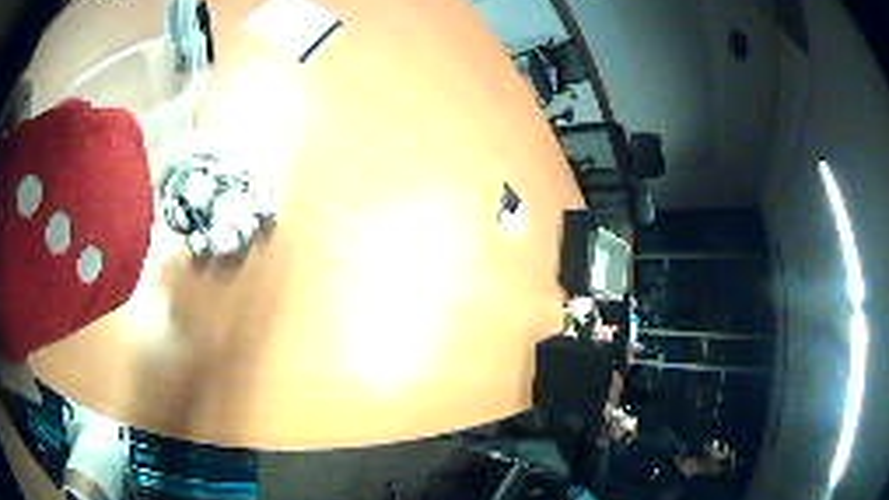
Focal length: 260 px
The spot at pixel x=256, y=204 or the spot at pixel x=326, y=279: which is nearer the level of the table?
the spot at pixel x=326, y=279

